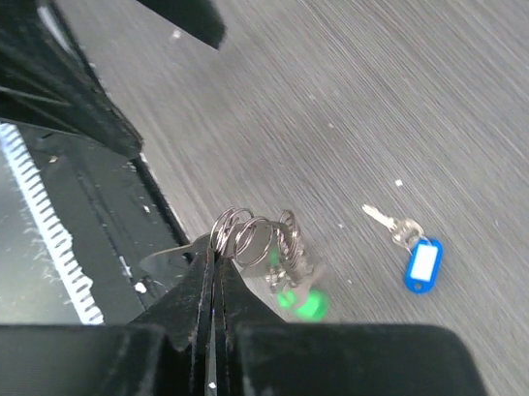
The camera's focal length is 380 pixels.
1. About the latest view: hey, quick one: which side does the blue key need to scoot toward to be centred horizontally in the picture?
left
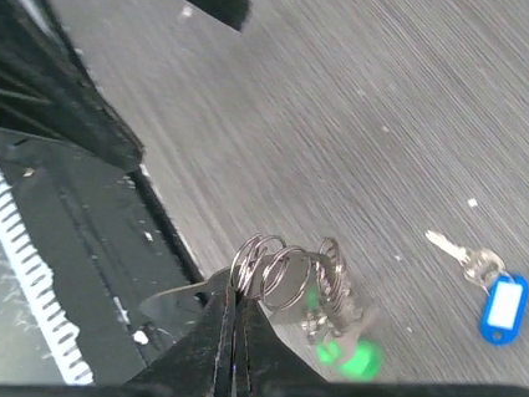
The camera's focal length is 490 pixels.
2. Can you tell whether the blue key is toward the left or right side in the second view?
right
